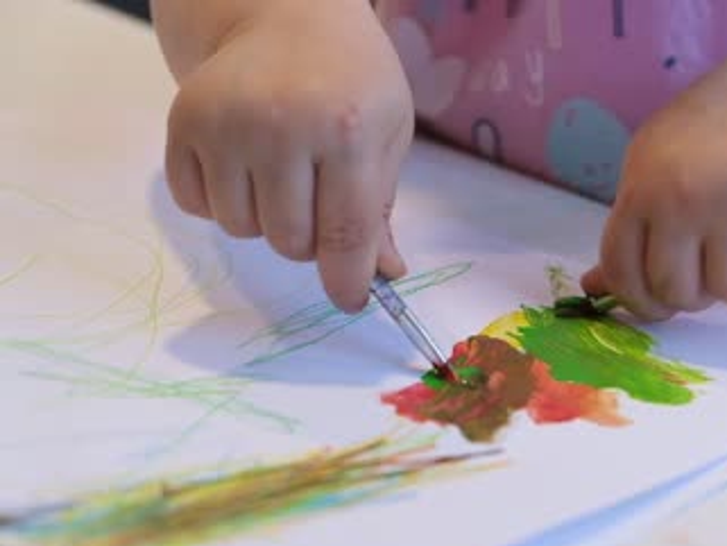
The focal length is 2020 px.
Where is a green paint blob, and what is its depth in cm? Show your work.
Location: (605, 356)
Edges: (522, 327), (705, 381)
Apparent size = sqrt((705 - 522)^2 + (381 - 327)^2) = 191 px
Actual size ≈ 5.7 cm
Distance = focal length * actual size / apparent size = 2020 * 5.7 / 191 = 60.3 cm
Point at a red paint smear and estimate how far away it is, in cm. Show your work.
Location: (503, 393)
Edges: (383, 395), (617, 399)
Apparent size = sqrt((617 - 383)^2 + (399 - 395)^2) = 234 px
Actual size ≈ 6.6 cm
Distance = focal length * actual size / apparent size = 2020 * 6.6 / 234 = 57.0 cm
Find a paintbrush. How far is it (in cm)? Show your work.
Location: (411, 327)
Edges: (372, 279), (454, 379)
Apparent size = sqrt((454 - 372)^2 + (379 - 279)^2) = 129 px
Actual size ≈ 3.8 cm
Distance = focal length * actual size / apparent size = 2020 * 3.8 / 129 = 59.5 cm
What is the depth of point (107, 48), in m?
0.810
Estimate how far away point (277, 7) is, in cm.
63.9
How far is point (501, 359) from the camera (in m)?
0.593
